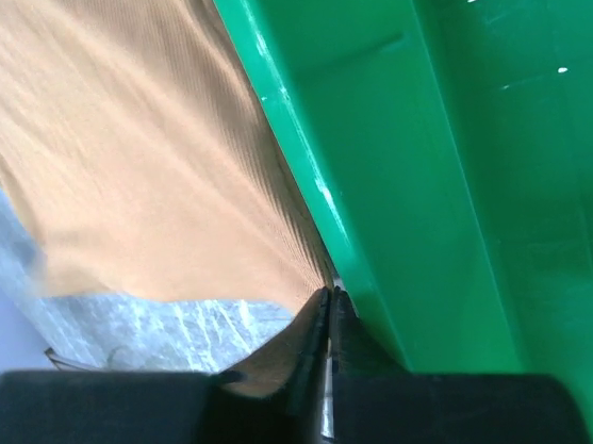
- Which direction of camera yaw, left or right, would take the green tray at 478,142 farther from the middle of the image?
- left
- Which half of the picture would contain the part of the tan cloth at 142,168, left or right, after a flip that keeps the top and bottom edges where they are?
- right
